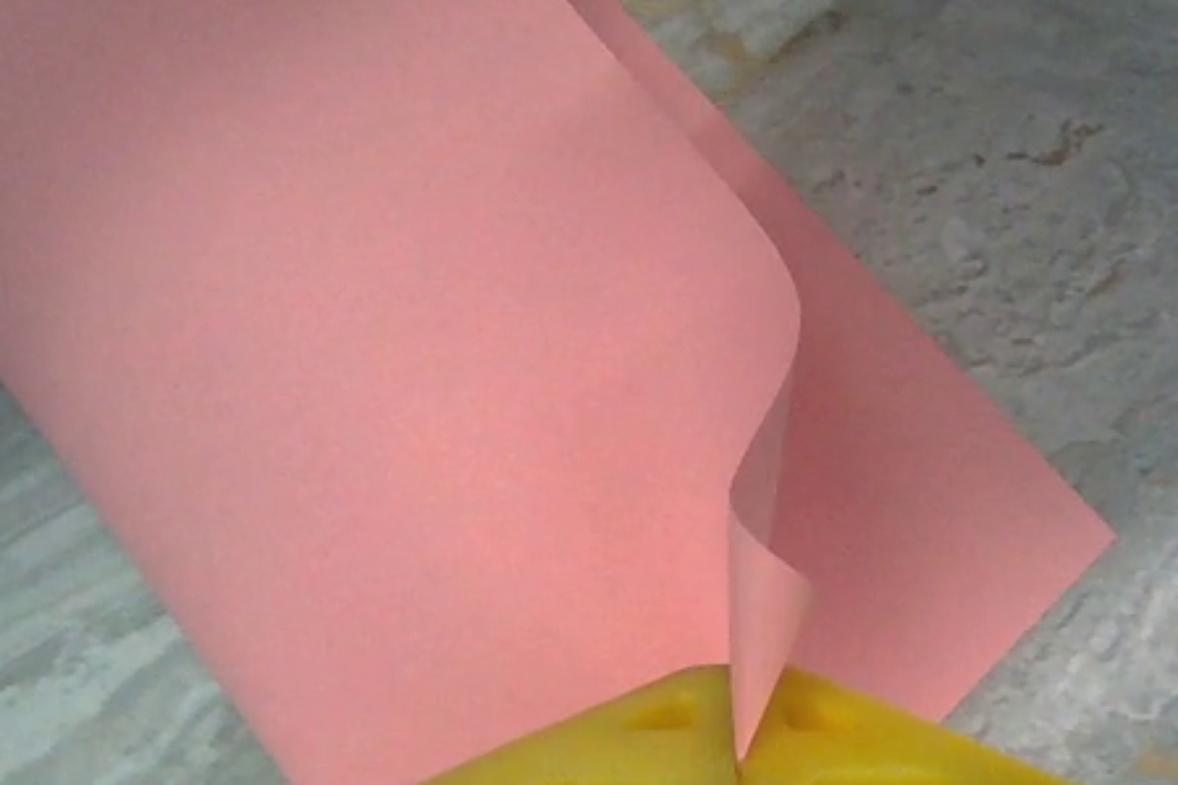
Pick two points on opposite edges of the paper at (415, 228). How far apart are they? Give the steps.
True span ≈ 10.0 cm
Edges: (106, 518), (633, 25)
Span in pixels = √((633 - 106)² + (518 - 25)²) = 722 px
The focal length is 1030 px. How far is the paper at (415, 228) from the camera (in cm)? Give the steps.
Distance from the camera = focal length × true span / span in pixels = 1030 × 10.0 / 722 = 14.3 cm
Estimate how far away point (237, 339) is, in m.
0.138
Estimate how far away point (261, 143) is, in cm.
14.4
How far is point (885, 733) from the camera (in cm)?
7.5
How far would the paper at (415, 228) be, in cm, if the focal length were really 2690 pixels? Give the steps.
Distance from the camera = focal length × true span / span in pixels = 2690 × 10.0 / 722 = 37.3 cm
